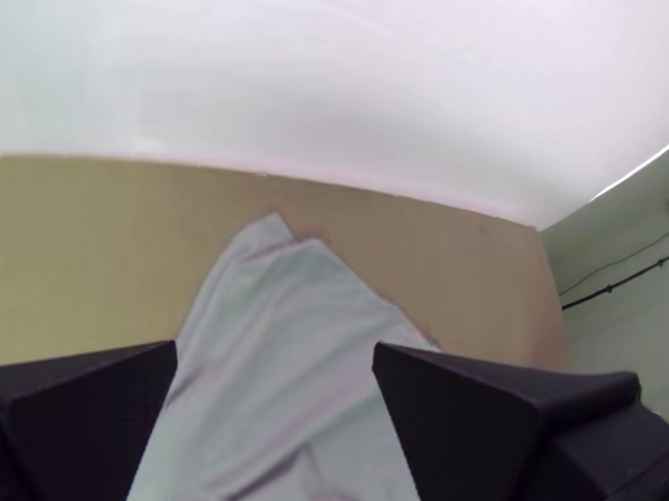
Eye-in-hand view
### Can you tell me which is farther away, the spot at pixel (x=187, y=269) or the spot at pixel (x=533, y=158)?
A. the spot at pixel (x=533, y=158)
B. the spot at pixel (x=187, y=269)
A.

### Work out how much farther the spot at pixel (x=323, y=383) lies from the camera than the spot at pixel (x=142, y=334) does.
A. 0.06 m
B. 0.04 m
A.

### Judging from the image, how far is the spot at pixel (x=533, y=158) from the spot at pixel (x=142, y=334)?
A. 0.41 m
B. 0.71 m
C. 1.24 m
B.

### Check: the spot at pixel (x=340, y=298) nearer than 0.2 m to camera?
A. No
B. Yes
A.

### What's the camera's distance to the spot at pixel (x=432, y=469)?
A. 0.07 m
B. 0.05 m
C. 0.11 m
A.

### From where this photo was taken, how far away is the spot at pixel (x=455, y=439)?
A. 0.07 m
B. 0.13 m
A.

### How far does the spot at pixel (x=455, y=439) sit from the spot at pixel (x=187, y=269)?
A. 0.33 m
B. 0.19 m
A.

